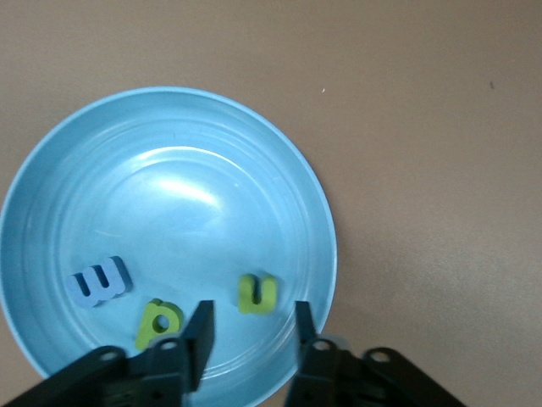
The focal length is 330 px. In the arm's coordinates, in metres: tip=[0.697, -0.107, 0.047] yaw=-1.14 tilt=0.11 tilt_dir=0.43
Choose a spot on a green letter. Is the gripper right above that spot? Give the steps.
Green letter: at (257, 306)
Spot straight below the gripper: (257, 310)
Offset right in the image ~ 0.000 m
Offset up in the image ~ 0.003 m
Image right, in the arm's axes = (cos(yaw), sin(yaw)) = (cos(-1.14), sin(-1.14)) = (0.418, -0.909)
Image up, in the arm's axes = (-sin(yaw), cos(yaw)) = (0.909, 0.418)
Move = offset right * image right + offset up * image up = 0.000 * (0.418, -0.909) + 0.003 * (0.909, 0.418) = (0.003, 0.001) m
Target = tip + move = (0.697, -0.107) + (0.003, 0.001) = (0.700, -0.106) m
Length of the move = sqrt(0.003**2 + 0.001**2) = 0.003 m
Lined up (within 0.02 m)? 0.003 < 0.02, so yes
